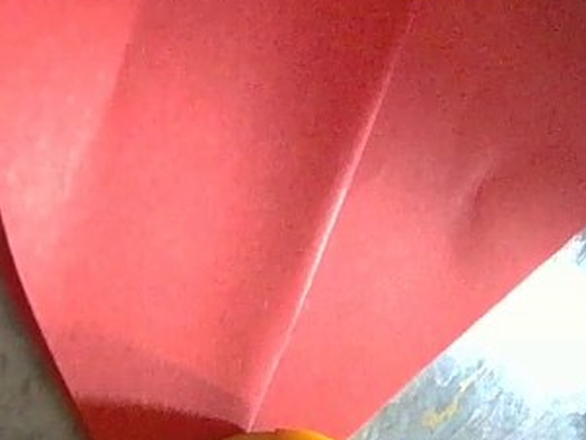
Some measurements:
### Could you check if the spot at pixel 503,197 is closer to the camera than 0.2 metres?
yes

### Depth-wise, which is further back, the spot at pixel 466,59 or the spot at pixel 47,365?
the spot at pixel 466,59

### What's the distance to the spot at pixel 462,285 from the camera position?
~0.118 metres

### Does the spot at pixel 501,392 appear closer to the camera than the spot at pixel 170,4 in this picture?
no

